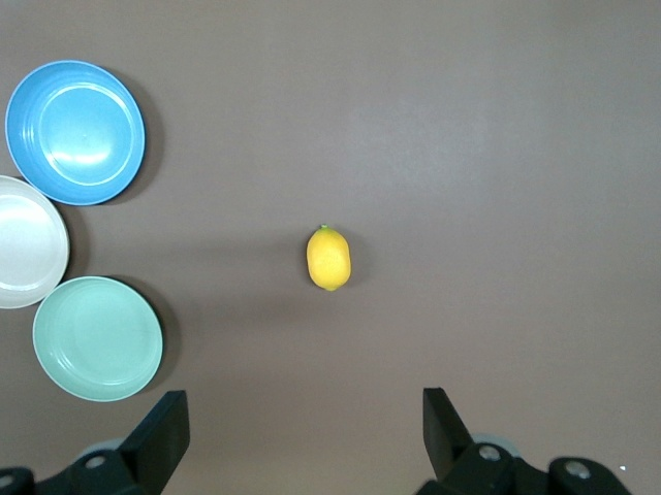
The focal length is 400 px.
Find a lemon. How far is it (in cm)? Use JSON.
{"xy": [328, 260], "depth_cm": 53.6}
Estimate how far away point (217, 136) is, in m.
0.57
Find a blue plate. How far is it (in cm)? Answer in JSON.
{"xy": [74, 126], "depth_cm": 57.2}
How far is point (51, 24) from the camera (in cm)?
56.1
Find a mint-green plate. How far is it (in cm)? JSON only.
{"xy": [97, 337], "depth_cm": 61.2}
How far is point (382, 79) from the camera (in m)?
0.56
